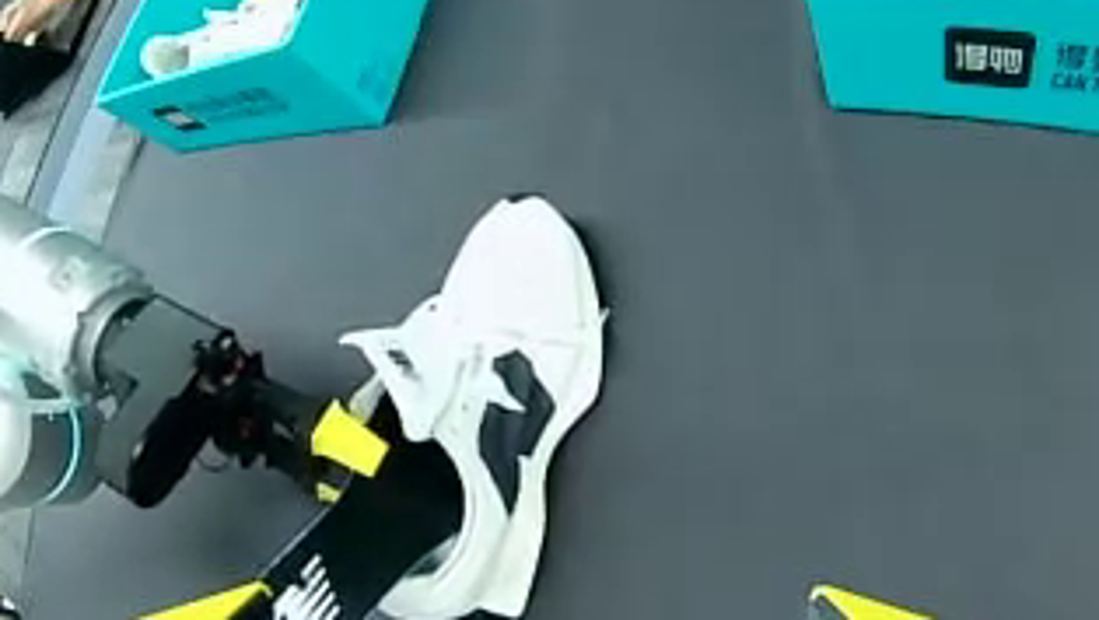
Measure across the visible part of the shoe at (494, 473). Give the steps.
Actual size: about 25.4 cm
Edges: (462, 246), (515, 617)
Size in the image = sqrt((515 - 462)^2 + (617 - 246)^2) = 375 px
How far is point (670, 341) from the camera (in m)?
0.474
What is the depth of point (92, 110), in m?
1.037
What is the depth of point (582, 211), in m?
0.531
